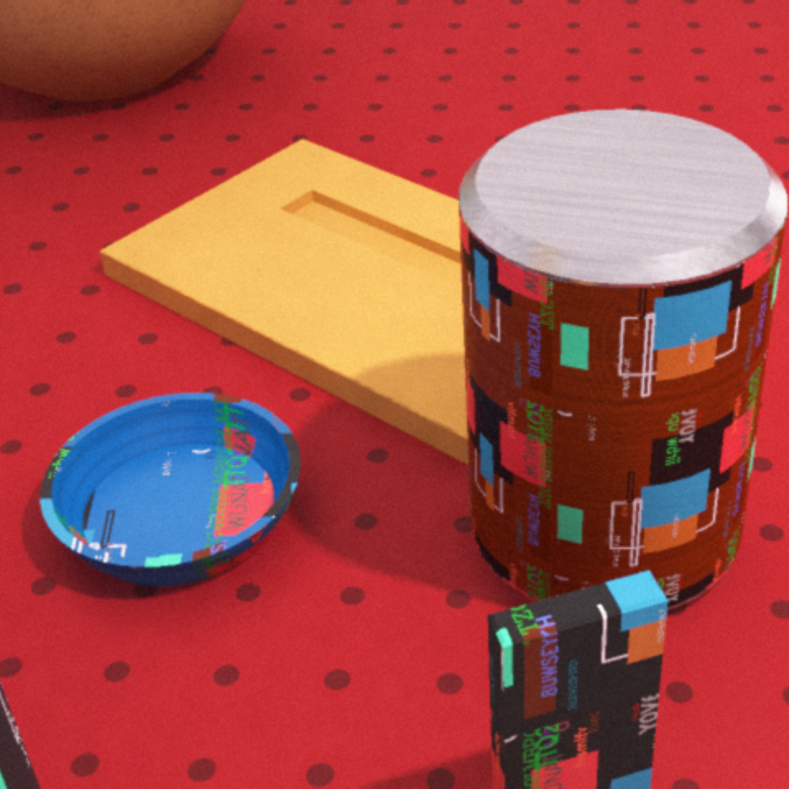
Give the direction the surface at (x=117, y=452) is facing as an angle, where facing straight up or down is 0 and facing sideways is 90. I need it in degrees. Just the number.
61

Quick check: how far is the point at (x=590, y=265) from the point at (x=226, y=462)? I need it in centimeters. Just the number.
16

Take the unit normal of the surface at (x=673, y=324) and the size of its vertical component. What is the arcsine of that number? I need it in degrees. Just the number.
0

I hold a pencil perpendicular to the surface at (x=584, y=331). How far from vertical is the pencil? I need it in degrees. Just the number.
90

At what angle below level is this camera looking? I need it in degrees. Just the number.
39

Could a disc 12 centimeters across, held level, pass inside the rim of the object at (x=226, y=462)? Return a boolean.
false

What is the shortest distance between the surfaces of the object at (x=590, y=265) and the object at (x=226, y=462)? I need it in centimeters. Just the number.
5

